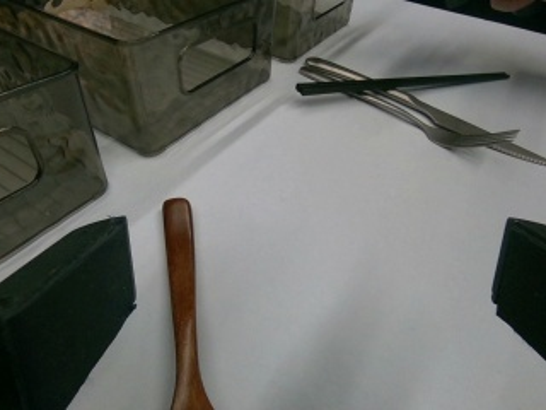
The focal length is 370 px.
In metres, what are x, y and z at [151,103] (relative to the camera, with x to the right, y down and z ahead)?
(-0.074, -0.061, 0.225)

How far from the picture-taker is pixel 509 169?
0.886 feet

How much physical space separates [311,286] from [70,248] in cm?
13.7

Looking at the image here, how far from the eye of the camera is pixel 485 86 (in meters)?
0.358

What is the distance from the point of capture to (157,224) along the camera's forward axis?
0.211m

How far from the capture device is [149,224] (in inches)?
8.30

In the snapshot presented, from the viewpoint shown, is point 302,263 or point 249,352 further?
point 302,263

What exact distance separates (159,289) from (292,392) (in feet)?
0.260

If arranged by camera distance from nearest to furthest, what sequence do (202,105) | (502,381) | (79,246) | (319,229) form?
(79,246) → (502,381) → (319,229) → (202,105)

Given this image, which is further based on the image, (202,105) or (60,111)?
(202,105)

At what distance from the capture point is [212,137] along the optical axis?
10.61 inches

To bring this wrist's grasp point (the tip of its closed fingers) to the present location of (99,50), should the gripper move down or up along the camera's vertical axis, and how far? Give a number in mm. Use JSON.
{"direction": "up", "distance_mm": 93}

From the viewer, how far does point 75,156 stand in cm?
19.6

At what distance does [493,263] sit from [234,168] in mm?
168

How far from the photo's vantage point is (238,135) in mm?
273

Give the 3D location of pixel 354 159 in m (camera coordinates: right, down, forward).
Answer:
(0.058, -0.032, 0.265)

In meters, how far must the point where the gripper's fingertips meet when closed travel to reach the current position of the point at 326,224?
0.109

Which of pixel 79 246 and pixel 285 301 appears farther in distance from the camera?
pixel 285 301

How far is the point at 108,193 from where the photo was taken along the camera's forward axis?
224 mm

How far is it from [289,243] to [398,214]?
0.074m

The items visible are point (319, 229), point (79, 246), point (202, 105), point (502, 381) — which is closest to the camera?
point (79, 246)

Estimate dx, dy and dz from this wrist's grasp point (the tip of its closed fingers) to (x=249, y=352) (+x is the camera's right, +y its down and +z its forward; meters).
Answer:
(-0.022, 0.058, 0.052)

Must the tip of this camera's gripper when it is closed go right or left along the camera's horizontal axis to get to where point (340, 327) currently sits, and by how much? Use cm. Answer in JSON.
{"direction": "right", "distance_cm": 2.1}

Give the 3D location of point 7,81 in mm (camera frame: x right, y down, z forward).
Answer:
(-157, -73, 221)

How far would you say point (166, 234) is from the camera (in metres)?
0.200

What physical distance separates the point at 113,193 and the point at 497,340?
223 mm
